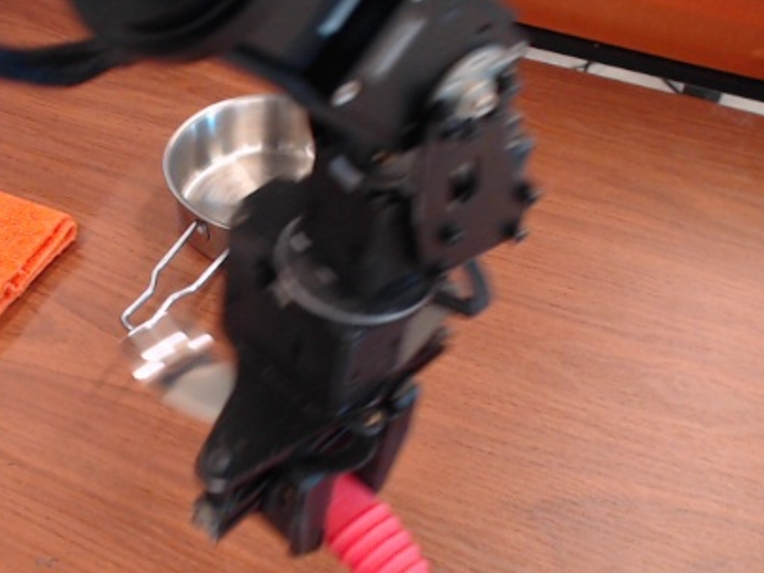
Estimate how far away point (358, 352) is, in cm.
28.8
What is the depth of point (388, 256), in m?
0.26
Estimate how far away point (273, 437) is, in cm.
30.1
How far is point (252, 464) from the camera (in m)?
0.29
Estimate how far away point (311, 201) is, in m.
0.27
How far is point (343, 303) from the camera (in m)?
0.27
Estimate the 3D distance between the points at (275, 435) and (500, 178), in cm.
9.2
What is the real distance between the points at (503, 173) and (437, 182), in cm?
2.5
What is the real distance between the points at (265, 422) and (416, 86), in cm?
11.8
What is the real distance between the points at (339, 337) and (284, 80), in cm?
9.9
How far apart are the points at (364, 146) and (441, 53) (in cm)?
4.9
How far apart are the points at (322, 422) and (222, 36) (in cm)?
15.6
